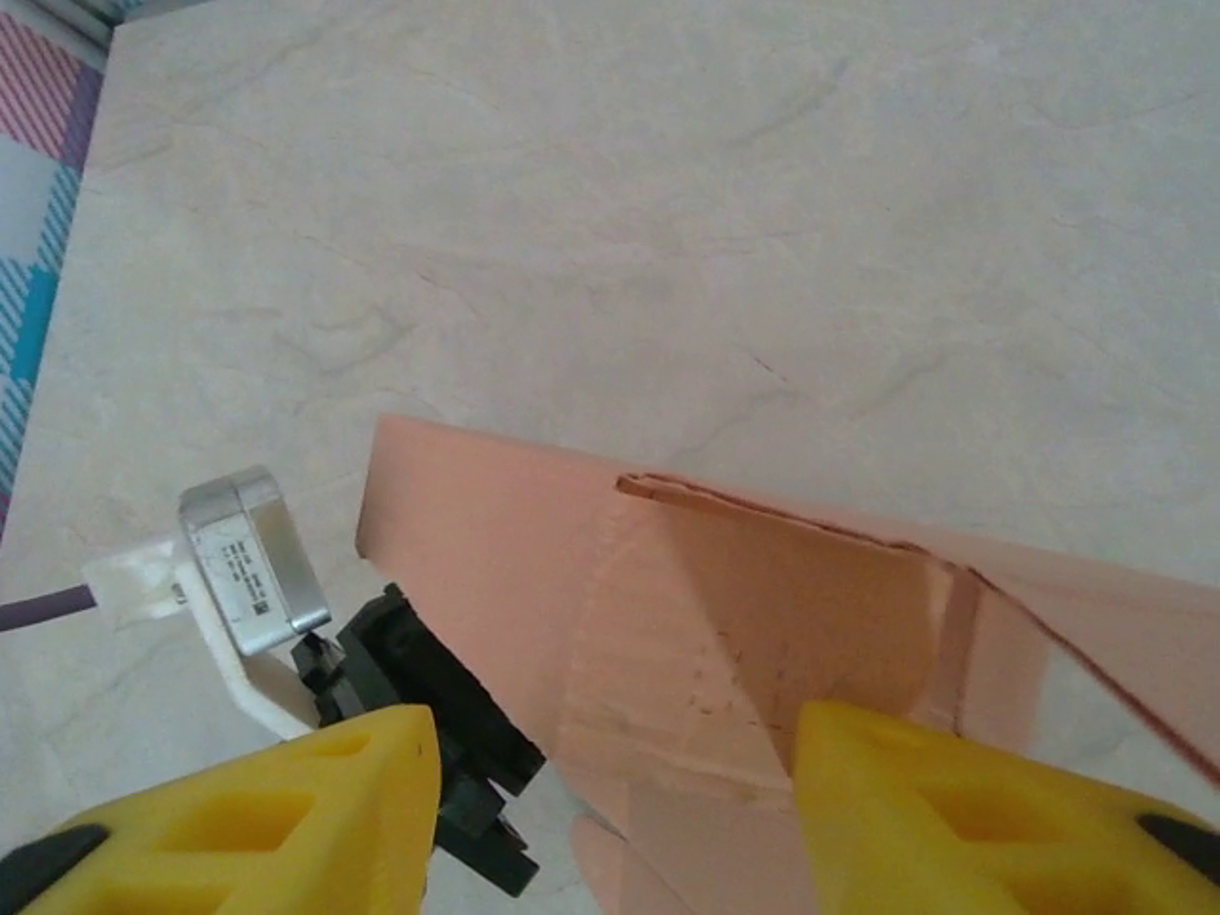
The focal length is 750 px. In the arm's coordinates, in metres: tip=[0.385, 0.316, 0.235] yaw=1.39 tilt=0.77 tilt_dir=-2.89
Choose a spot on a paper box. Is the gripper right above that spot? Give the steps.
Paper box: pixel (763, 630)
Spot straight below the gripper: (648, 730)
Offset right in the image ~ 0.018 m
Offset up in the image ~ 0.013 m
Image right, in the arm's axes = (cos(yaw), sin(yaw)) = (cos(1.39), sin(1.39)) = (0.180, 0.984)
Image up, in the arm's axes = (-sin(yaw), cos(yaw)) = (-0.984, 0.180)
Move = offset right * image right + offset up * image up = 0.018 * (0.180, 0.984) + 0.013 * (-0.984, 0.180) = (-0.010, 0.020) m
Goal = tip + move = (0.385, 0.316) + (-0.010, 0.020) = (0.375, 0.336) m
Length of the move = sqrt((-0.010)**2 + 0.020**2) = 0.022 m
Lined up (within 0.02 m)? 0.022 >= 0.02, so no
